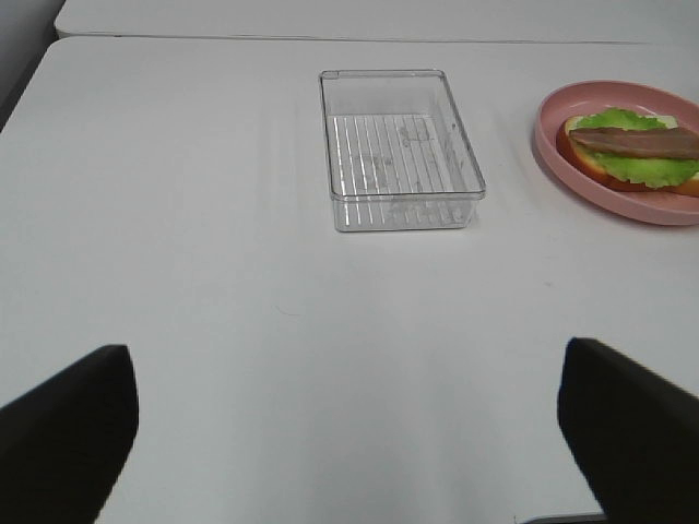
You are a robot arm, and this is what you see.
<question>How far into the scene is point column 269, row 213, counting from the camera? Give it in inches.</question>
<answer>19.3</answer>
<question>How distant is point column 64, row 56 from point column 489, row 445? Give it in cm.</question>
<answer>61.5</answer>
